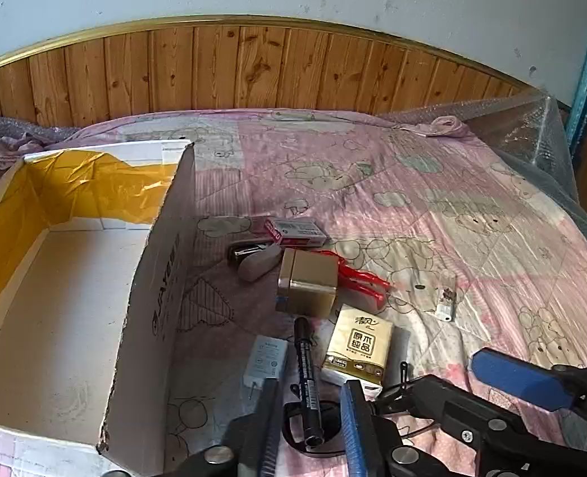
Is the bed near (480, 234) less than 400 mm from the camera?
no
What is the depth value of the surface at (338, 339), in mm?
289 mm
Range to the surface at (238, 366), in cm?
28.3 cm
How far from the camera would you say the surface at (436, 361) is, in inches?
12.0 in
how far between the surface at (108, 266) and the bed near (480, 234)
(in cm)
53.3 cm
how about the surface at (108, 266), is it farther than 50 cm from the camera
no
